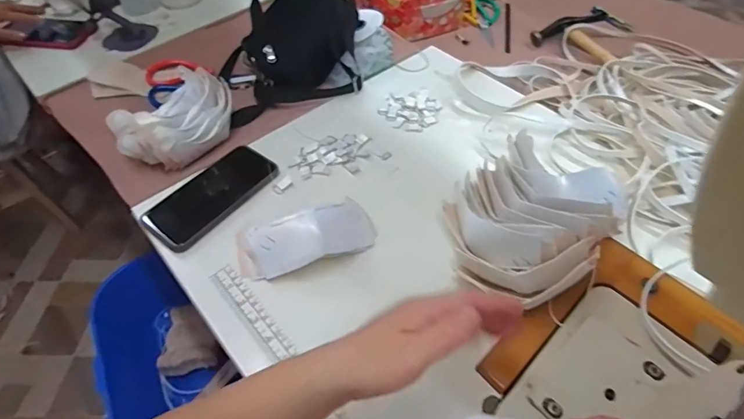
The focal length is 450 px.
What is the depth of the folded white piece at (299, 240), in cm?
48.9
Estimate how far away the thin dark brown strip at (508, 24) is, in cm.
101.4
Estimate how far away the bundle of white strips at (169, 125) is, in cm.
63.7
